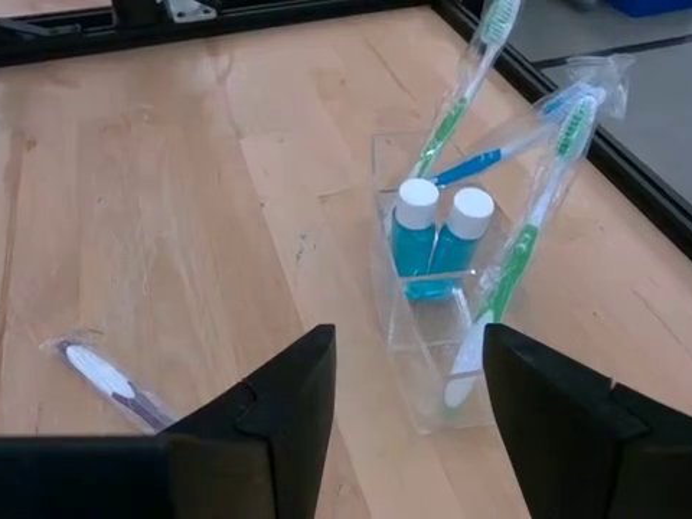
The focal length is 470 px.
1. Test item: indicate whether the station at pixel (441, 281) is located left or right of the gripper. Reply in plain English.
It's right for the station at pixel (441, 281).
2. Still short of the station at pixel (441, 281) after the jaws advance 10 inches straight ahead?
no
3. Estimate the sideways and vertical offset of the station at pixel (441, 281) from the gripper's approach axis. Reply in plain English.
Move 1.5 inches right and 2.3 inches down.
